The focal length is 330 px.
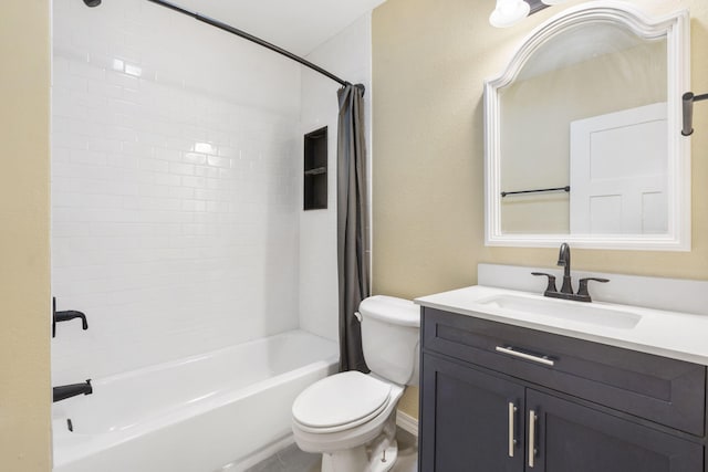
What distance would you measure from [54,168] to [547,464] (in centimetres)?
238

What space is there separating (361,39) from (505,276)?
5.69 feet

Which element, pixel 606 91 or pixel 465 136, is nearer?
pixel 606 91

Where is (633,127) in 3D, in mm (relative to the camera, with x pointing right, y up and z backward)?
(1022, 397, -1211)

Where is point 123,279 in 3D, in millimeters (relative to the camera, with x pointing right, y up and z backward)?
(-1304, -244, -1871)

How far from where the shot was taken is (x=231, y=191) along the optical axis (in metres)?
2.27

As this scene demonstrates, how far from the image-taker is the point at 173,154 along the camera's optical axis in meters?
2.02

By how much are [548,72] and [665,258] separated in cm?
86

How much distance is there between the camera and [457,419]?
114 centimetres

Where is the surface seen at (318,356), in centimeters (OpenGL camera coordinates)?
(-25, -84, -231)

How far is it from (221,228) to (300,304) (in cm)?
86

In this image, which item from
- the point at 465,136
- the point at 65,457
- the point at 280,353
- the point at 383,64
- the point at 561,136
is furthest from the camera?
the point at 280,353

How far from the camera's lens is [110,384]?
176cm

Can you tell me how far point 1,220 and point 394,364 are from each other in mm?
1483

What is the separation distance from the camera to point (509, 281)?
1476mm

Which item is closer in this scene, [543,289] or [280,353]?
[543,289]

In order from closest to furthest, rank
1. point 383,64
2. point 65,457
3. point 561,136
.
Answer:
point 65,457 < point 561,136 < point 383,64

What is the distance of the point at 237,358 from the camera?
89.1 inches

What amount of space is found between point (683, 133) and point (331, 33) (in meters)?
2.05

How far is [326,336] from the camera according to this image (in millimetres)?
2420

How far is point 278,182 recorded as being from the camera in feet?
8.28

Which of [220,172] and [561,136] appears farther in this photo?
[220,172]

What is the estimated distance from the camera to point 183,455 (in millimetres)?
1389
